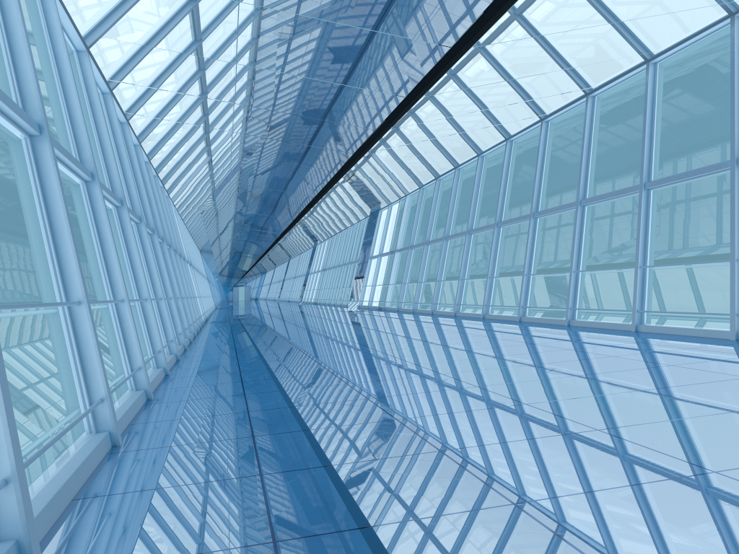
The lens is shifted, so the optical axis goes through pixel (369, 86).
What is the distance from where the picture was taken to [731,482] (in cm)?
267

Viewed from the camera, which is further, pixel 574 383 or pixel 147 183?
pixel 147 183

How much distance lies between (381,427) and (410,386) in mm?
1691

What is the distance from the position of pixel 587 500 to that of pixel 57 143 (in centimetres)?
461

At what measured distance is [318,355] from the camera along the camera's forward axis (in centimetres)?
891

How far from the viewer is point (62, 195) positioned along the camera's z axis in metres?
4.53

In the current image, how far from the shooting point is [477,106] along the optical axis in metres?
11.0

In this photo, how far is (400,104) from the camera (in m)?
9.90

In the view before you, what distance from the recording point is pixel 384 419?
4.40 m

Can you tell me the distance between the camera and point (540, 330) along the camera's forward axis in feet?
34.7

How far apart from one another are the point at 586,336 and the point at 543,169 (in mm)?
5525

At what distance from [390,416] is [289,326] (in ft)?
44.2

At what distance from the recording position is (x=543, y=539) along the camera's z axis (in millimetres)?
2230

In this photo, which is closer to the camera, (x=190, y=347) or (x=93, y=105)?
(x=93, y=105)

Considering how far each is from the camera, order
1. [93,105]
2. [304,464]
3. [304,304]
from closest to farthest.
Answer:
[304,464], [93,105], [304,304]

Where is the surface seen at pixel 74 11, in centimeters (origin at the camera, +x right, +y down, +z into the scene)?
(-371, -95, 769)

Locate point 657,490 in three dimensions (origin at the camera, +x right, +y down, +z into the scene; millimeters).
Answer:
(1248, 1747, 2644)

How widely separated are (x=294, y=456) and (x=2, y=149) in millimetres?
26108

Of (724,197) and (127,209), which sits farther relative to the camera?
(724,197)

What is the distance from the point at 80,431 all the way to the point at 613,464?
17240 millimetres

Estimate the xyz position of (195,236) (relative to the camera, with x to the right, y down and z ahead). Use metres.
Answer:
(-6.83, 5.87, 23.96)

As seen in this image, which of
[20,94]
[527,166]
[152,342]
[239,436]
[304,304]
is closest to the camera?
[239,436]

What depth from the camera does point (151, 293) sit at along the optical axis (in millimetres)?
30508
